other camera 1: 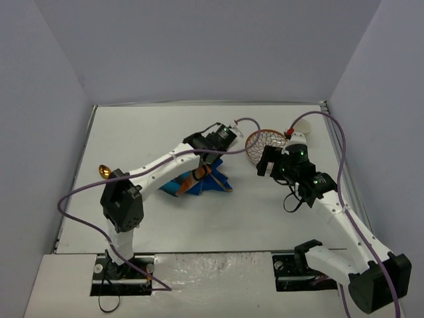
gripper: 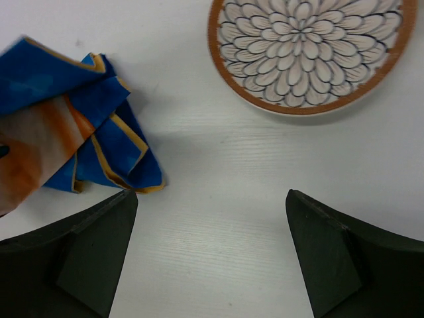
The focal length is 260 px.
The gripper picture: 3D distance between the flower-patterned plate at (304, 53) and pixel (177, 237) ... 26.5 cm
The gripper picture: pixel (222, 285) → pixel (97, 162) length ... 21.6 cm
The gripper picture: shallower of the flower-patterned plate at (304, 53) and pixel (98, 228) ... Pixel (98, 228)
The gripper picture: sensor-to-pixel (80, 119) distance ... 33.4 cm
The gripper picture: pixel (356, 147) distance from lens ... 27.8 cm
